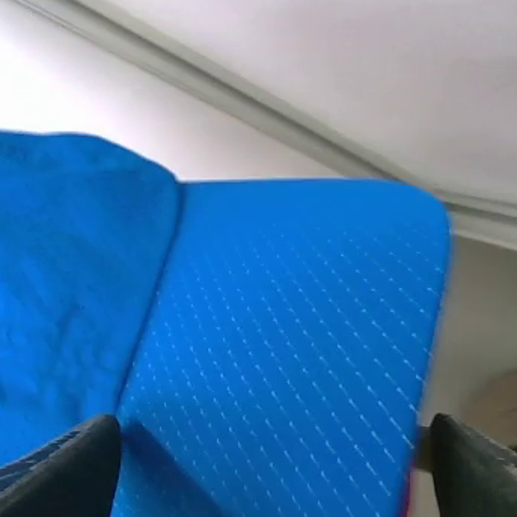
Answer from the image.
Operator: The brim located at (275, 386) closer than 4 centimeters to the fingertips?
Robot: yes
